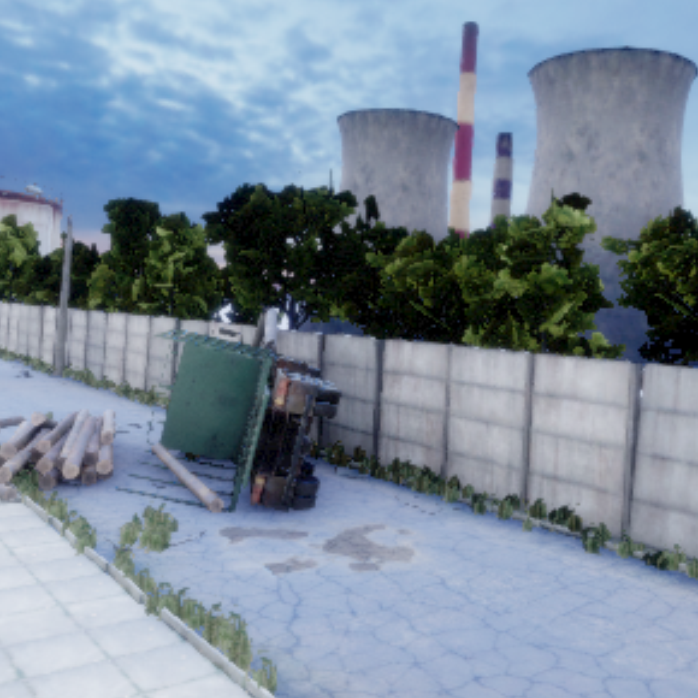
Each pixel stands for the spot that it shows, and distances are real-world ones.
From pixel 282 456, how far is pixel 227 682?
7932mm

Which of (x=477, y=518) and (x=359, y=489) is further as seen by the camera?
(x=359, y=489)

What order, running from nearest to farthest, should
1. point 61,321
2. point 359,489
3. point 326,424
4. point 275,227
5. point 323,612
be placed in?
1. point 323,612
2. point 359,489
3. point 326,424
4. point 275,227
5. point 61,321

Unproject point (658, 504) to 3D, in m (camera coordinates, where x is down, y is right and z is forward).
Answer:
(3.13, 6.34, 15.75)

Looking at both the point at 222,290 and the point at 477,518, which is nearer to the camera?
the point at 477,518

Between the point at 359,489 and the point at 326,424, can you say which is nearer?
the point at 359,489

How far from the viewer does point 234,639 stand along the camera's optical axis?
1024 centimetres

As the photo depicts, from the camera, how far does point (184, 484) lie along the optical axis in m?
18.2

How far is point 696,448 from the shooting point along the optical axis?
1518cm

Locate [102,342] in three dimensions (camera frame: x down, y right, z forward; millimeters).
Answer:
(-449, -13136, 41869)

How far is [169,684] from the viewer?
927cm

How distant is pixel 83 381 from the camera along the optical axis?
40972 millimetres

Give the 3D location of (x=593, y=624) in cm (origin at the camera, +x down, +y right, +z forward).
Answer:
(408, 367, 1169)

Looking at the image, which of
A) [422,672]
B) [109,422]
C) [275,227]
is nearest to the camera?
[422,672]

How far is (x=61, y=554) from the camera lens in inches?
537

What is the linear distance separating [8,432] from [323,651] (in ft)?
60.0

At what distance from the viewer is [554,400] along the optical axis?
17.8 m

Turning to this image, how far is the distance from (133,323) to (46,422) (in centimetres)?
1807

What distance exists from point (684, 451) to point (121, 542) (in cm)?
1095

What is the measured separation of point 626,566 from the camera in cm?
1458

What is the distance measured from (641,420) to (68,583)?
11.4 metres

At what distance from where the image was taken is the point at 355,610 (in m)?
11.8

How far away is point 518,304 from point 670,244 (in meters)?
4.10
